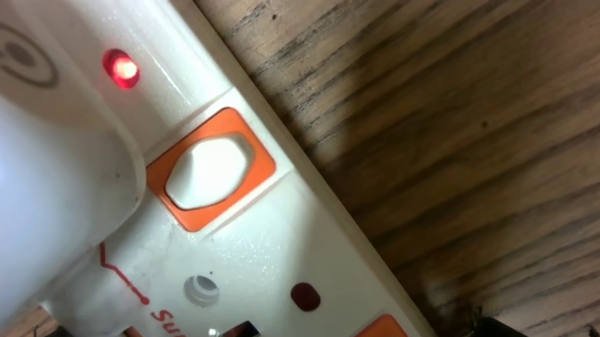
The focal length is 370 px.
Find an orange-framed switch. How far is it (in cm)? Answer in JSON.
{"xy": [210, 169], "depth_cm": 6.9}
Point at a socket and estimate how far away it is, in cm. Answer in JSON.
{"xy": [276, 259], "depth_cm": 7.4}
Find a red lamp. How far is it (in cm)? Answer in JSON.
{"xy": [123, 68], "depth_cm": 6.4}
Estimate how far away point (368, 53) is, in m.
0.081
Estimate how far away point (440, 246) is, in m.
0.094
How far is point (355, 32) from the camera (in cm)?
8.0
